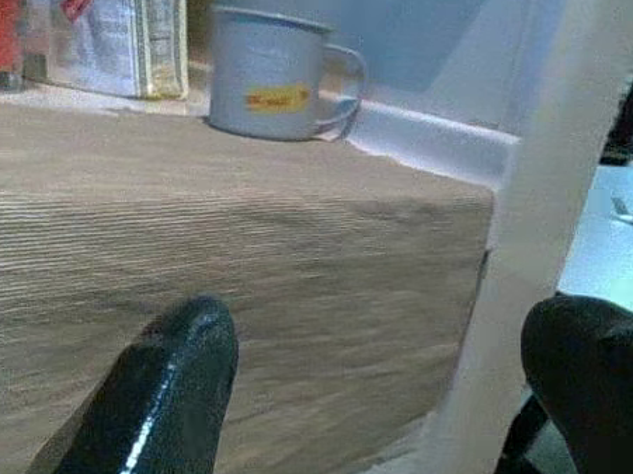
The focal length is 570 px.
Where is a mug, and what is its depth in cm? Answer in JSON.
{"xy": [267, 53], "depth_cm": 37.8}
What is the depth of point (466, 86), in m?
0.373
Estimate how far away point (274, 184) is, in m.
0.265
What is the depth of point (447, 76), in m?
0.385
